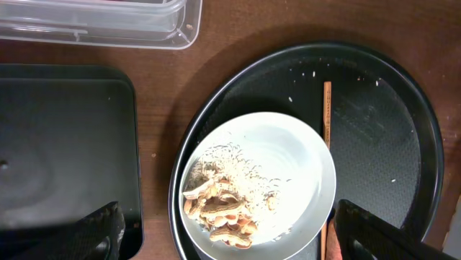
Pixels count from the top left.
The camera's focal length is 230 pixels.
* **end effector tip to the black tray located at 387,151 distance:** 30.9 cm
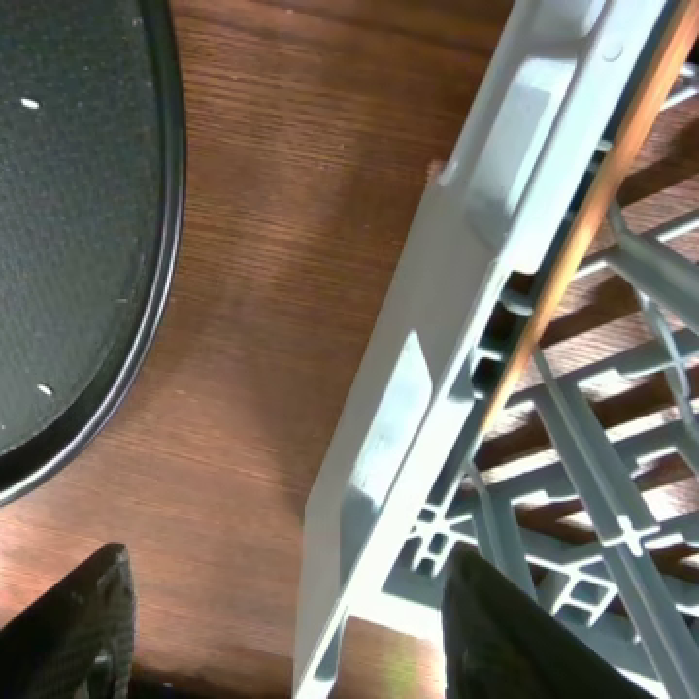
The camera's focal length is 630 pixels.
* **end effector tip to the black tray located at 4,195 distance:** 20.4 cm
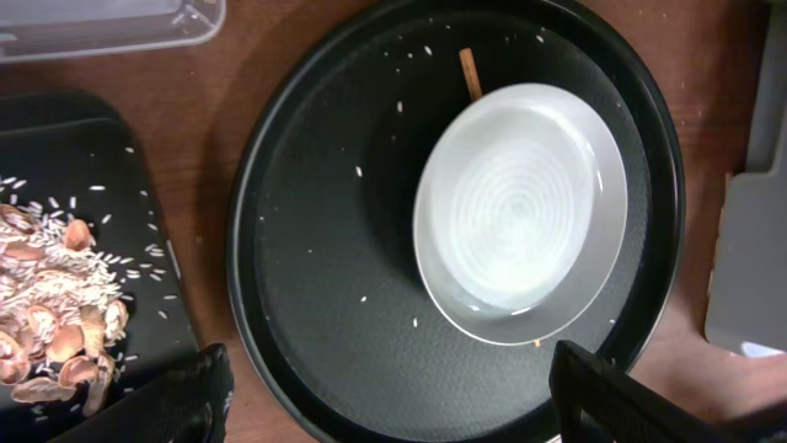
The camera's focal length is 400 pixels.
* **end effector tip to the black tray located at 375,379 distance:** 22.0 cm
